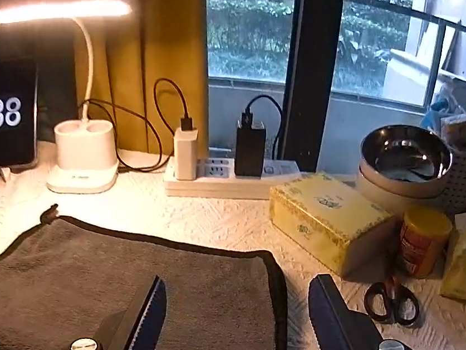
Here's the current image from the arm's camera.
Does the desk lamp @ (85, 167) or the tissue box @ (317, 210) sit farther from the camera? desk lamp
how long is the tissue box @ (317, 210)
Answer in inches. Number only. 5.4
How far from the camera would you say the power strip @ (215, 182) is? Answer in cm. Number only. 45.3
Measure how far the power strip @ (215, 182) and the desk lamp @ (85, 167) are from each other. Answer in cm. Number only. 19.6
